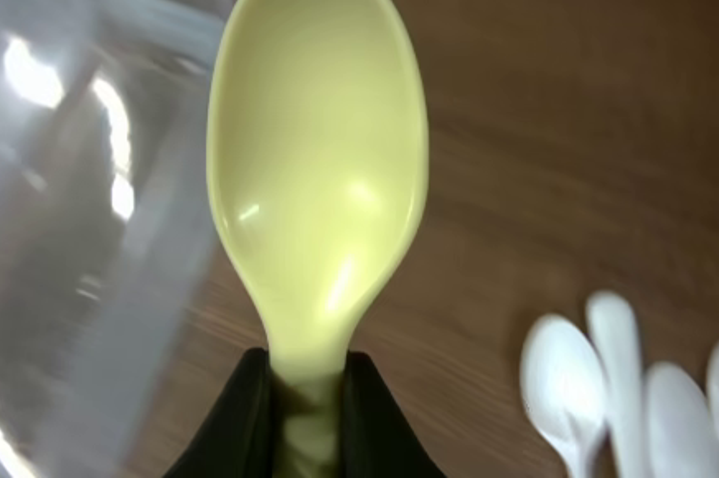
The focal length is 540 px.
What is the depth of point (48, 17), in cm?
35.6
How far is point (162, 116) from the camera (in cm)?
32.6
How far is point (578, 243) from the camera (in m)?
0.28
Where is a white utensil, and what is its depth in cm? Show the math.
Position in the image: (563, 378)
Edge pixels: (523, 396), (604, 396)
Size in the image = 604 − 523 = 81 px
Physical size ≈ 3.6 cm
Distance from the camera = focal length × physical size / size in the image = 540 × 3.6 / 81 = 24.0 cm
